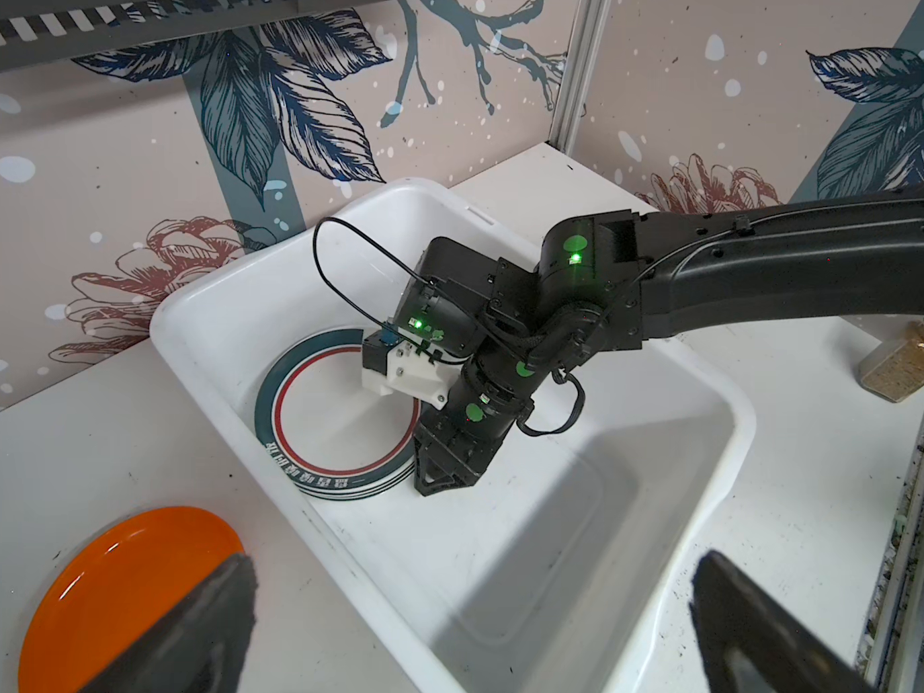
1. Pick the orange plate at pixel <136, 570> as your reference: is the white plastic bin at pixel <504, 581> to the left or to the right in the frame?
right
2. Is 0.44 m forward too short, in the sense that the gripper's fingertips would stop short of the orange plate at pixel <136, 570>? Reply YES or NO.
NO
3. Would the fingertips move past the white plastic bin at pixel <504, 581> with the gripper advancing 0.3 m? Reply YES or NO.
YES
